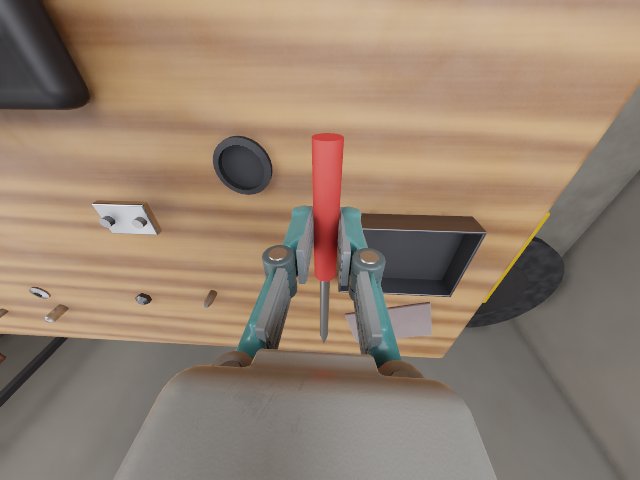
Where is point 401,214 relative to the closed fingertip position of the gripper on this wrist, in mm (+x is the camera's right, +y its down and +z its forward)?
(85, -25, 108)

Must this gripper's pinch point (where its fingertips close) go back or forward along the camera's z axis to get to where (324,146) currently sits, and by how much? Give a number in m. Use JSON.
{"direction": "back", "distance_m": 0.032}

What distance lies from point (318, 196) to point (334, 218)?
17 millimetres

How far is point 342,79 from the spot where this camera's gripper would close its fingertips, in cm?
12.8

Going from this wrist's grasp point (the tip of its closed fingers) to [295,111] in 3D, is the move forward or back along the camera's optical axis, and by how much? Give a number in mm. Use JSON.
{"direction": "forward", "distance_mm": 53}

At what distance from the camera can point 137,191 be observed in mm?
246

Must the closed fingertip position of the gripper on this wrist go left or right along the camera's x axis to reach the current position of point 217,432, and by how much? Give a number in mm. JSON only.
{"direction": "left", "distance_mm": 23}

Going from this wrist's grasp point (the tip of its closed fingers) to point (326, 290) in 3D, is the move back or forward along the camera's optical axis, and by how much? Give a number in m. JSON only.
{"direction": "forward", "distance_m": 0.037}

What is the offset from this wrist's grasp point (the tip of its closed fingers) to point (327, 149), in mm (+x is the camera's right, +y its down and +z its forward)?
(0, -40, -31)

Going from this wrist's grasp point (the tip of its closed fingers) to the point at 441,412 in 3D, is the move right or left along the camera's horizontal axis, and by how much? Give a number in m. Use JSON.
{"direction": "right", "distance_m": 0.021}

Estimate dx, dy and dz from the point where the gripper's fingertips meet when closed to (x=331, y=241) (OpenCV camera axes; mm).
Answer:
(4, 4, 3)

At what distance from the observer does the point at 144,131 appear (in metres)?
0.207

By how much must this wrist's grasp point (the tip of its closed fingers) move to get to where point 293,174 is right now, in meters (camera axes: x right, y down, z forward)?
(-0.030, -0.063, 0.088)

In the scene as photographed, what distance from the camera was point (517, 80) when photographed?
0.169 m

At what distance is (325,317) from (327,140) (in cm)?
14.6

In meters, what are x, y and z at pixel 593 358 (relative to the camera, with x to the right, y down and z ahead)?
(1.314, 0.569, 1.080)

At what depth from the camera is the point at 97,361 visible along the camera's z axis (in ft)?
4.408

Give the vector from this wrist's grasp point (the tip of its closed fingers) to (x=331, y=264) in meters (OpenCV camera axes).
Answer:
(0.004, 0.019, 0.016)

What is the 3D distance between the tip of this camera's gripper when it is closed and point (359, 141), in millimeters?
112
